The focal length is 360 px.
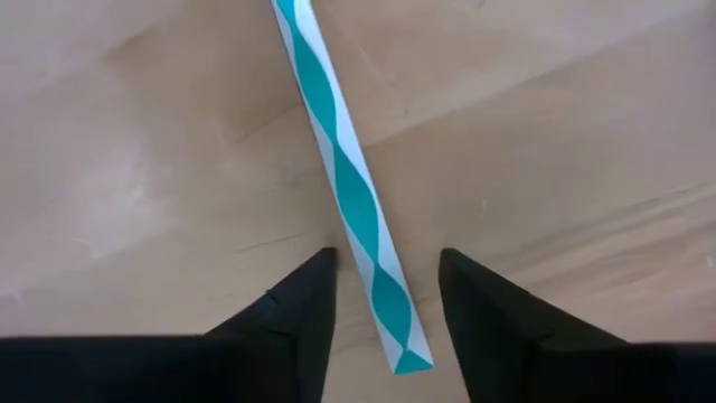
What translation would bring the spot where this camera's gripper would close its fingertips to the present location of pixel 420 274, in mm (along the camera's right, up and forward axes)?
(9, -3, 8)

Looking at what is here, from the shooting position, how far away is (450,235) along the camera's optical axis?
4.34 inches

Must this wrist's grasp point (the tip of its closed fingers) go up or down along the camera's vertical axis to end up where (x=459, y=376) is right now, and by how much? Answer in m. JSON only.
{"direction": "down", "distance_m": 0.050}

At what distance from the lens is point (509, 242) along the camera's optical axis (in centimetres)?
11.2

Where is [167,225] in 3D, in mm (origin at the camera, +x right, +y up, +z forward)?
(-57, -6, 107)

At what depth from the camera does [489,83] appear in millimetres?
88

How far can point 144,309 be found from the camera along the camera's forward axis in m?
0.123

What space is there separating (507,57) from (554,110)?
0.063ft

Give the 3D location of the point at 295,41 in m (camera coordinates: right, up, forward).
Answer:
(-0.015, 0.037, 0.082)

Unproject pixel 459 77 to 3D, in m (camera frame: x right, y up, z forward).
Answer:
(0.024, 0.031, 0.087)

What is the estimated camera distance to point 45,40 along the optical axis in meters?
0.082

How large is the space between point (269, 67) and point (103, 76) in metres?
0.040

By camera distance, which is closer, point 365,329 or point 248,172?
point 248,172

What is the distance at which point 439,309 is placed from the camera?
12.6cm

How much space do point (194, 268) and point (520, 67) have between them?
10.9 cm

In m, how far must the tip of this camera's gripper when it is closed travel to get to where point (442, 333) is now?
0.040

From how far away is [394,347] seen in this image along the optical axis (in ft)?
0.421

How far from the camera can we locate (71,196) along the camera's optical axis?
102 millimetres

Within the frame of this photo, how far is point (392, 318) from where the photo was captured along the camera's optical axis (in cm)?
12.1

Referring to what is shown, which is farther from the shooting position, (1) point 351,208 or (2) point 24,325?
(2) point 24,325

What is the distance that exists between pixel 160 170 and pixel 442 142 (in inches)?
3.00

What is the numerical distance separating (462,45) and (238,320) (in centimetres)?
7.6

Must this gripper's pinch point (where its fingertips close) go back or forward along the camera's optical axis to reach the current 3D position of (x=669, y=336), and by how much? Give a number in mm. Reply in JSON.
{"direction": "forward", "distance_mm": 24}

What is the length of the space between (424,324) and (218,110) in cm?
9.6

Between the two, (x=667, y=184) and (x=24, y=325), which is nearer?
(x=667, y=184)
